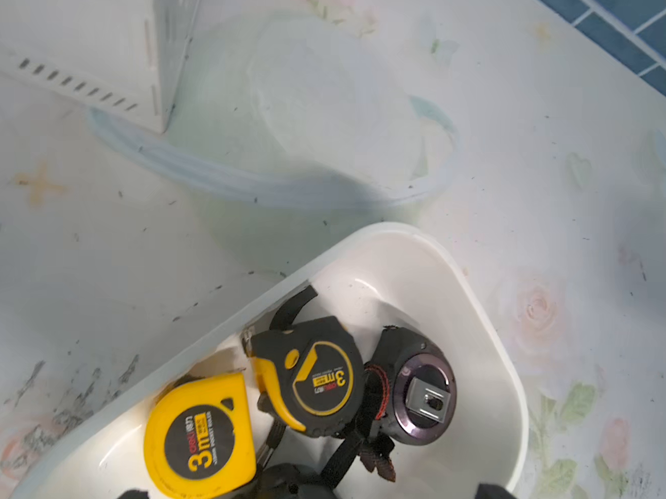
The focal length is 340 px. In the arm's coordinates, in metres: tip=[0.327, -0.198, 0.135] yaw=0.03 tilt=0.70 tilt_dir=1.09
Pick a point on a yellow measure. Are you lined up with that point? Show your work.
Yellow measure: pixel (199, 446)
Where the gripper would land if it went straight down: (242, 421)
Error right in the image ≈ -0.022 m
Error up in the image ≈ -0.009 m
Image right, in the arm's axes = (cos(yaw), sin(yaw)) = (cos(0.03), sin(0.03)) = (1.000, 0.030)
Image up, in the arm's axes = (-sin(yaw), cos(yaw)) = (-0.030, 1.000)
Move = error right * image right + error up * image up = -0.022 * (1.000, 0.030) + (-0.009) * (-0.030, 1.000) = (-0.022, -0.010) m
Target = tip + move = (0.327, -0.198) + (-0.022, -0.010) = (0.305, -0.208) m
Length of the move = sqrt((-0.022)^2 + (-0.010)^2) = 0.024 m
Lined up (within 0.02 m)? 0.024 >= 0.02, so no
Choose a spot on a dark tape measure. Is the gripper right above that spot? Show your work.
Dark tape measure: pixel (307, 361)
Where the gripper would land if it went straight down: (242, 421)
Error right in the image ≈ 0.034 m
Error up in the image ≈ 0.030 m
Image right, in the arm's axes = (cos(yaw), sin(yaw)) = (cos(0.03), sin(0.03)) = (1.000, 0.030)
Image up, in the arm's axes = (-sin(yaw), cos(yaw)) = (-0.030, 1.000)
Move = error right * image right + error up * image up = 0.034 * (1.000, 0.030) + 0.030 * (-0.030, 1.000) = (0.033, 0.031) m
Target = tip + move = (0.327, -0.198) + (0.033, 0.031) = (0.360, -0.167) m
Length of the move = sqrt(0.033^2 + 0.031^2) = 0.045 m
Lined up (within 0.02 m)? 0.045 >= 0.02, so no
